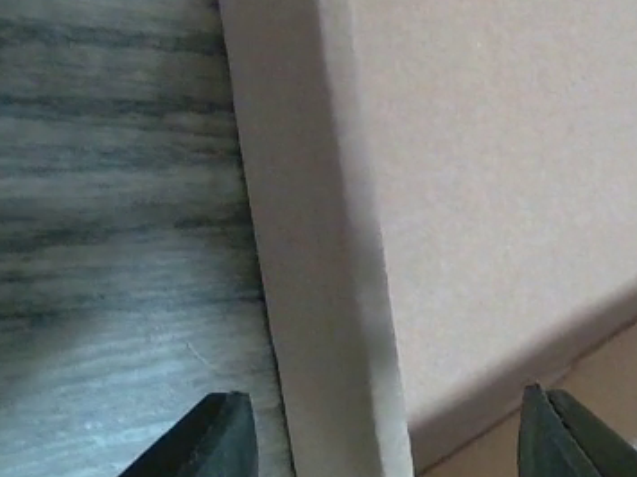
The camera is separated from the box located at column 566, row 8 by 175 mm.
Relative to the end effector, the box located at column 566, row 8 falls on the right.
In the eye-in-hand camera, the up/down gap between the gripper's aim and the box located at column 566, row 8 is 36 mm up.
